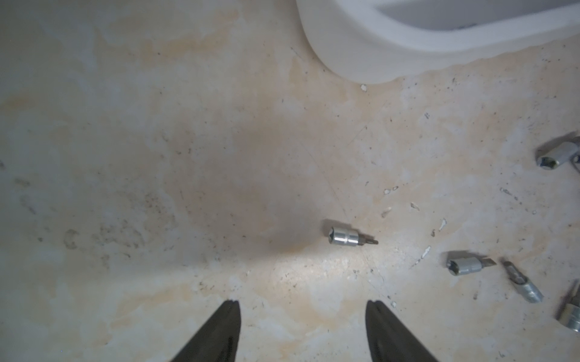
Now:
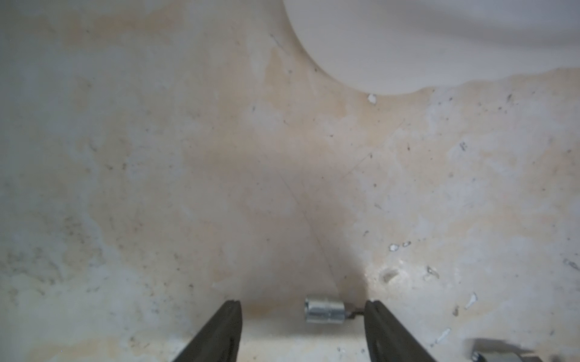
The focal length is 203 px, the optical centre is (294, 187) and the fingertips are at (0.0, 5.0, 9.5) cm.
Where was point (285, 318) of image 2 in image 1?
[315, 252]
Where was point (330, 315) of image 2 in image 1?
[348, 242]
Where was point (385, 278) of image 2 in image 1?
[383, 215]
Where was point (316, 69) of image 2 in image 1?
[324, 70]
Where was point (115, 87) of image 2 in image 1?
[180, 92]
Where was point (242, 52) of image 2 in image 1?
[272, 62]
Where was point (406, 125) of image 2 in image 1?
[388, 104]
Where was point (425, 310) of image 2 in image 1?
[412, 235]
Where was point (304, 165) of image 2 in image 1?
[321, 138]
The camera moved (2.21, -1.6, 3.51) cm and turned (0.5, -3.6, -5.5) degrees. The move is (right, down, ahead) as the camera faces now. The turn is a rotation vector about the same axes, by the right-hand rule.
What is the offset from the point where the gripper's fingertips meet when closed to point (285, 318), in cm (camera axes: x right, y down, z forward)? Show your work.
Same point in image 1: (315, 252)
Lens distortion: small
Without the rotation = (315, 252) rotated by (-0.5, 3.6, 5.5) degrees = (322, 257)
Disparity in y = 257 − 318 = -61 px
Pixels from centre = 257 − 187 = 70 px
Depth = (focal length × move down − pixels from centre × move ahead) ÷ disparity = (203 × (-1.6) − 70 × 3.51) ÷ (-61) = (-324.8 − 245.7) ÷ (-61) = -570.5 ÷ (-61) = 9.4 cm
Right of the camera ≈ -0.4 cm
Down from the camera ≈ 5.6 cm
Offset = (right, down, depth) − fingertips = (-0.4, 5.6, 9.4) − (0.0, 5.0, 9.5) = (-0.4, 0.6, -0.1) cm
Would the fingertips close on that exact spot? yes
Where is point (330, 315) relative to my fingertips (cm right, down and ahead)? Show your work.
Same point in image 1: (348, 242)
Lens distortion: small
Without the rotation = (348, 242) rotated by (-0.5, 3.6, 5.5) degrees = (356, 251)
Disparity in y = 251 − 315 = -64 px
Pixels from centre = 251 − 187 = 64 px
Depth = (focal length × move down − pixels from centre × move ahead) ÷ disparity = (203 × (-1.6) − 64 × 3.51) ÷ (-64) = (-324.8 − 224.64) ÷ (-64) = -549.44 ÷ (-64) = 8.6 cm
Right of the camera ≈ 1.5 cm
Down from the camera ≈ 5.1 cm
Offset = (right, down, depth) − fingertips = (1.5, 5.1, 8.6) − (0.0, 5.0, 9.5) = (1.5, 0.1, -0.9) cm
Would the fingertips close on that exact spot? yes
